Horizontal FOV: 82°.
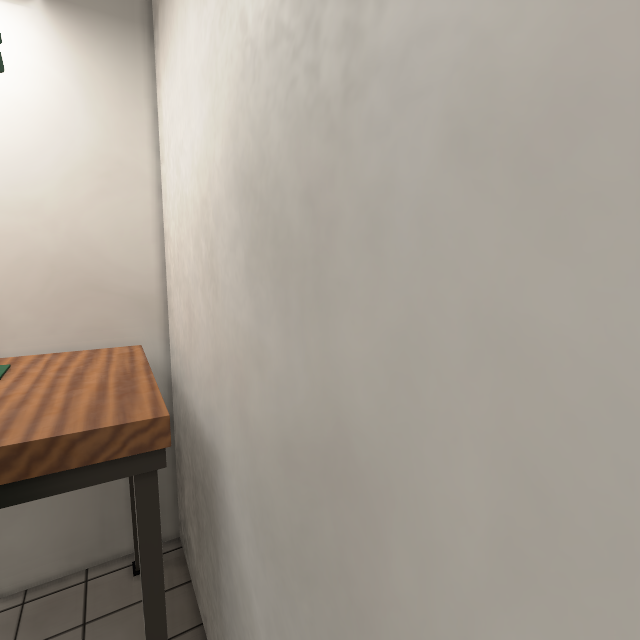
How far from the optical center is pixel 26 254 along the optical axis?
1.142m

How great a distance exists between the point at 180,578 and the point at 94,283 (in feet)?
3.618

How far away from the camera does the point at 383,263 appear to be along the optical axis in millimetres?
296

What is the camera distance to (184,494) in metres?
1.342

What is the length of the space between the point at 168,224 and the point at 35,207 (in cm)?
38.4

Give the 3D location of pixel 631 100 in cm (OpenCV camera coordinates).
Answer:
(12.9, -9.1, 15.3)

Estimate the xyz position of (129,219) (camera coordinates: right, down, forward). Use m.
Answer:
(-0.654, -0.345, 1.265)

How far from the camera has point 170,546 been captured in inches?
58.81

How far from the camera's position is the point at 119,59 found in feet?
3.869

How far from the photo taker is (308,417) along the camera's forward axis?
43.1cm

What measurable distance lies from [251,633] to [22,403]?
2.177 ft

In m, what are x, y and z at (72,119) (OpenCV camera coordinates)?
(-0.768, -0.622, 1.145)

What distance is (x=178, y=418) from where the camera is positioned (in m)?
1.339

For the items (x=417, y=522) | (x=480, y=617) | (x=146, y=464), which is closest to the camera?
(x=480, y=617)

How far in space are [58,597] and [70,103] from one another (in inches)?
64.15

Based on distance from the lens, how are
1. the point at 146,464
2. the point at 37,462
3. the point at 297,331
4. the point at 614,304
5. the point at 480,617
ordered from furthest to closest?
the point at 146,464
the point at 37,462
the point at 297,331
the point at 480,617
the point at 614,304

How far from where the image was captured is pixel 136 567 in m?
1.360

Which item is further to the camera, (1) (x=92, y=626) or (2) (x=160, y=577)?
(1) (x=92, y=626)

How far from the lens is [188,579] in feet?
4.414

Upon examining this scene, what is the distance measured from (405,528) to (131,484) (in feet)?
4.310

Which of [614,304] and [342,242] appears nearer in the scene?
[614,304]

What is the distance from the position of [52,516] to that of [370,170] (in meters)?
1.615

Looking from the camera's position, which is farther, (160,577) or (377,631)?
(160,577)
